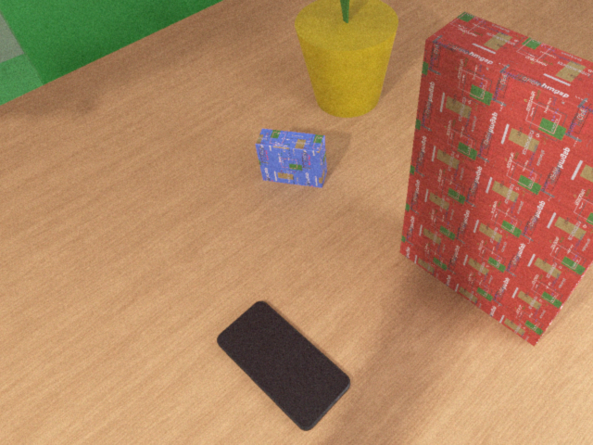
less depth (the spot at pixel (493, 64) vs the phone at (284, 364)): The spot at pixel (493, 64)
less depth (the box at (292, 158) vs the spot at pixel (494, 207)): The spot at pixel (494, 207)
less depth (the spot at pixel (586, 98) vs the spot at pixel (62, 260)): The spot at pixel (586, 98)
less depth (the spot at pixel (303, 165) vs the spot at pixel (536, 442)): The spot at pixel (536, 442)
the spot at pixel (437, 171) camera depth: 468 millimeters
